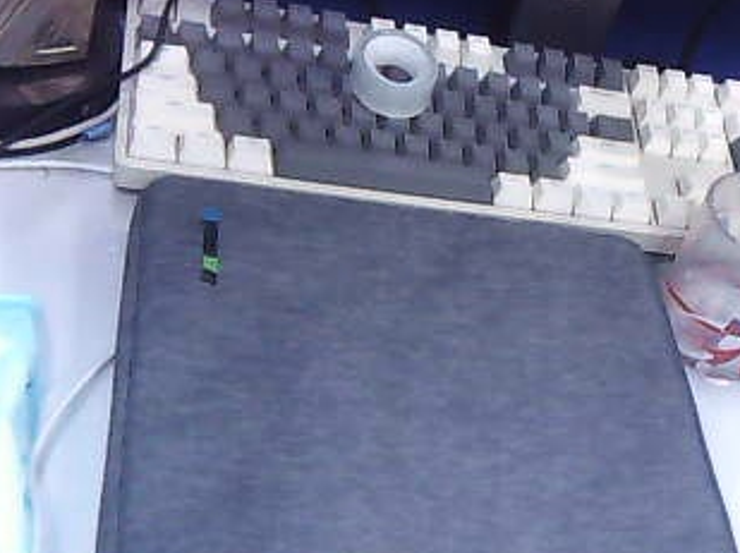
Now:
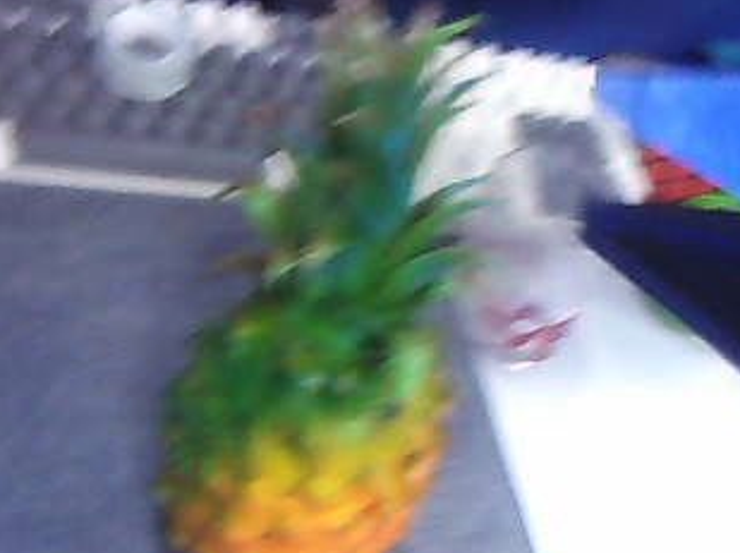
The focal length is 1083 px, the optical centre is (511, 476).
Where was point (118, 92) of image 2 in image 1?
[371, 110]
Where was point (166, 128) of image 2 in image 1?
[413, 144]
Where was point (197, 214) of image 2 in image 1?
[437, 224]
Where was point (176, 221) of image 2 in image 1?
[416, 229]
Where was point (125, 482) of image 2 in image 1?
[363, 462]
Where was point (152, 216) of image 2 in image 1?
[395, 224]
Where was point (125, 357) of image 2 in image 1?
[367, 350]
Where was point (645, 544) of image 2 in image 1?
out of view
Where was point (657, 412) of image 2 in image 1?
out of view
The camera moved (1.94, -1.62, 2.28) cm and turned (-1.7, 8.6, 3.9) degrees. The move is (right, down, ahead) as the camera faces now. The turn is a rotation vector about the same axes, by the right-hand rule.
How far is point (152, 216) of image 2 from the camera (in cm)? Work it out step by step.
Same point in image 1: (395, 224)
Lens distortion: small
Corrected for the turn = (395, 224) rotated by (1.7, -8.6, -3.9) degrees = (206, 196)
Shift in x = 206 − 152 = 54 px
Pixels from centre = 206 − 511 = -305 px
Depth = (focal length × move right − pixels from centre × move ahead) / shift = (1083 × 1.94 − (-305) × 2.28) / 54 = (2101.02 − (-695.4)) / 54 = 2796.42 / 54 = 51.8 cm
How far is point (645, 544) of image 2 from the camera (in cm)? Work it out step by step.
Same point in image 1: out of view, so can't triangulate
Depth ≈ 55.8 cm
